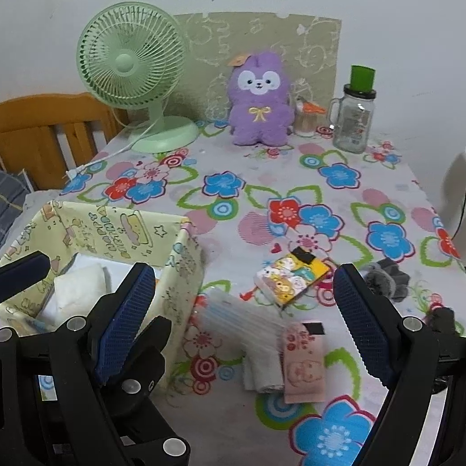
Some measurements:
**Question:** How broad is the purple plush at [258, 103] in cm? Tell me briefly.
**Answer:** Probably around 13.1 centimeters.

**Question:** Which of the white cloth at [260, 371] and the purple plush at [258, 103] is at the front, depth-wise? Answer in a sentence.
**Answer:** The white cloth is nearer the lens.

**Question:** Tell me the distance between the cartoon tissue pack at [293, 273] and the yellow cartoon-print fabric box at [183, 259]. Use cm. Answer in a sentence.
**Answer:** It's about 12.8 centimeters.

